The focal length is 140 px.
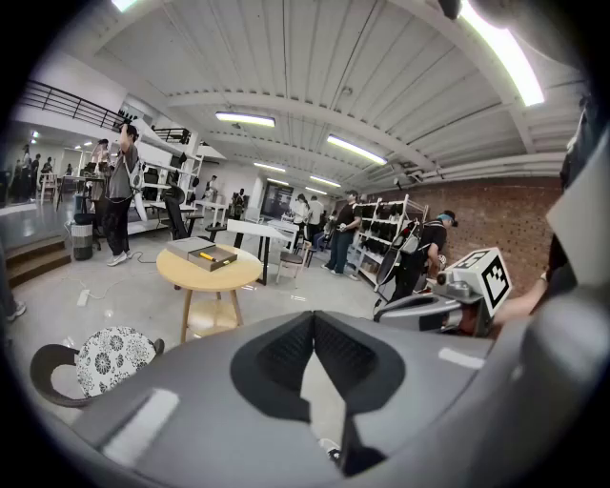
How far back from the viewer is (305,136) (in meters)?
3.009

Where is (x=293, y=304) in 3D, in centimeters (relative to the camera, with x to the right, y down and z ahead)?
(-18.8, 77.8, 167.7)

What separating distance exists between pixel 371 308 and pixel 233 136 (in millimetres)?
5512

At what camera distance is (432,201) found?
7.659 feet

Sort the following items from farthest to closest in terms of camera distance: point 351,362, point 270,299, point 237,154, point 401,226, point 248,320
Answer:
point 237,154 → point 401,226 → point 270,299 → point 248,320 → point 351,362

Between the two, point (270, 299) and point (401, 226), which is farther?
point (401, 226)

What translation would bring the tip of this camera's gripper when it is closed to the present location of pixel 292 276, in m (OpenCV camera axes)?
(-0.291, 0.566, 2.347)

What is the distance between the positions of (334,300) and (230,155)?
5.954 m

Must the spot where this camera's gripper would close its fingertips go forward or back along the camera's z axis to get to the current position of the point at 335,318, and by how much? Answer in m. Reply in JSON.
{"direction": "back", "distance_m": 0.019}

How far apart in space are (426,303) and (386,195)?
4628mm

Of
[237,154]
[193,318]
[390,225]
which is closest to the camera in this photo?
[193,318]

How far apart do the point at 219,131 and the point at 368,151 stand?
4.144 meters

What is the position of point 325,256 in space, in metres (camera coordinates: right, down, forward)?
(0.548, 0.487, 4.522)

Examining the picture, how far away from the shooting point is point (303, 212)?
3.737 m

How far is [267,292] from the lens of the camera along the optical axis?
1.783 m

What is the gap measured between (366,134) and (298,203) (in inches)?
90.09

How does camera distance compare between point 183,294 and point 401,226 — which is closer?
point 183,294

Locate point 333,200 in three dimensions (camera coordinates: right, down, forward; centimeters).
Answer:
(97.7, -162.1, 548.1)

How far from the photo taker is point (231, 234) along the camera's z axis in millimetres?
3810

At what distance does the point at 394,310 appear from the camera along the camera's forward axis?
6.60 inches

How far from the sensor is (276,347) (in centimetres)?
6.7

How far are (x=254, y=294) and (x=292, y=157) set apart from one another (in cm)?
456.3

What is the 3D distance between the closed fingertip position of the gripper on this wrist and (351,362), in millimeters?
50

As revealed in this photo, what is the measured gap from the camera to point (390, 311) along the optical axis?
0.166 metres

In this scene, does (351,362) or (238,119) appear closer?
(351,362)

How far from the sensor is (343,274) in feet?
11.132

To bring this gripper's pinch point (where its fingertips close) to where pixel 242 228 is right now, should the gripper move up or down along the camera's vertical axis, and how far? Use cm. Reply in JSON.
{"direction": "up", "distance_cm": 21.5}
